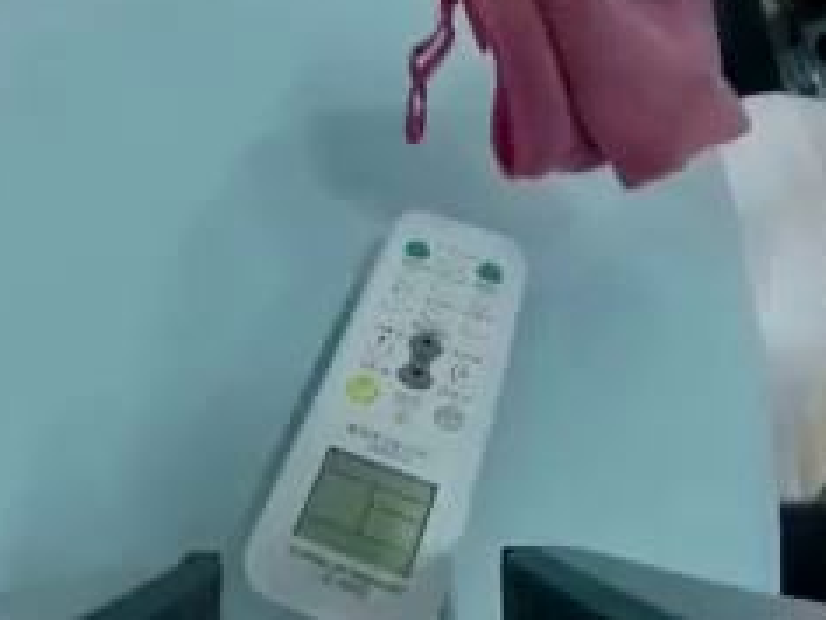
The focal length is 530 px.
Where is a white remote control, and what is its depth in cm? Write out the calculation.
Pixel: (397, 436)
Edges: (314, 397), (483, 453)
Span in the image = sqrt((483 - 314)^2 + (453 - 397)^2) = 178 px
Real span: about 4.8 cm
Distance = focal length * real span / span in the image = 530 * 4.8 / 178 = 14.3 cm
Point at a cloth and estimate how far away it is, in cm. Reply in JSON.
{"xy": [575, 15], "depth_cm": 11.8}
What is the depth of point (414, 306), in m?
0.16
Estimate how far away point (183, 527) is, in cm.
14.0
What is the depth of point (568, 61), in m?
0.12
